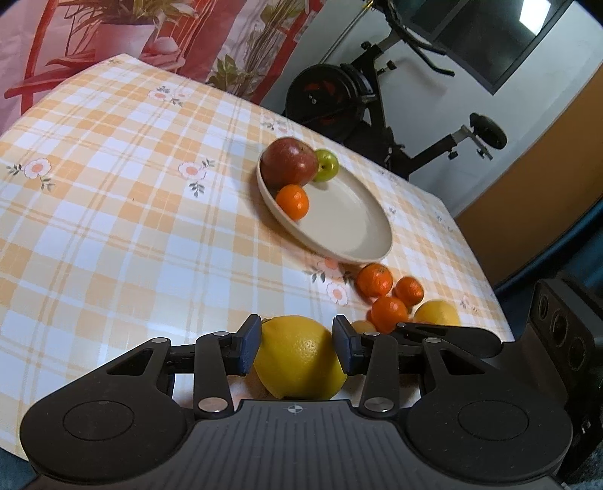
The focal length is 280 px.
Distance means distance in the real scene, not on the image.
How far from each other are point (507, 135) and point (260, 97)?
4.115 feet

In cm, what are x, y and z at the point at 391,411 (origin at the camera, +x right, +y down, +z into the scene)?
(2.3, 3.8, 5.8)

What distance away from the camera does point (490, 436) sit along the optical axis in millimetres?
41

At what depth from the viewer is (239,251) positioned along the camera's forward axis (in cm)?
24.6

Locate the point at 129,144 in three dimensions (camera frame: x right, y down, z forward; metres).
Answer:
(-0.178, -0.119, 0.248)

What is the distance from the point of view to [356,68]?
3.865 ft

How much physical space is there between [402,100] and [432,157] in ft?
1.534

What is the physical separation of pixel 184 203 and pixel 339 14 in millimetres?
1644

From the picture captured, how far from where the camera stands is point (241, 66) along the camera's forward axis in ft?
2.453

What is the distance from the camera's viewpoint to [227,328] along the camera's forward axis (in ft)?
0.647

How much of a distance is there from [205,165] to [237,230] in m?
0.095

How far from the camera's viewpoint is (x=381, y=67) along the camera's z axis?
43.91 inches

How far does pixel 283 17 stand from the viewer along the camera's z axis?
665 mm

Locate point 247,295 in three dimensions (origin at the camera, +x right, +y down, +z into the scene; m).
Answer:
(-0.038, 0.032, 0.224)

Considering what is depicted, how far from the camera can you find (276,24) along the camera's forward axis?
674 millimetres

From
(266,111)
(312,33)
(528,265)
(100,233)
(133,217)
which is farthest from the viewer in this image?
(312,33)

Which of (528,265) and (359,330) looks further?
(528,265)

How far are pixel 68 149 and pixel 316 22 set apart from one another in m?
1.530

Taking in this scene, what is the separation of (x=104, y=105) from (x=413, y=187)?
2.159ft

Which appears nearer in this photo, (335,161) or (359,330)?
(359,330)

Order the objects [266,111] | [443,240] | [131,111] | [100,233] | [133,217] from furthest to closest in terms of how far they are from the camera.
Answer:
[443,240], [266,111], [131,111], [133,217], [100,233]

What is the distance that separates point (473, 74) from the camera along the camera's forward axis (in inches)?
43.39

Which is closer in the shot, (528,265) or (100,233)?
(100,233)
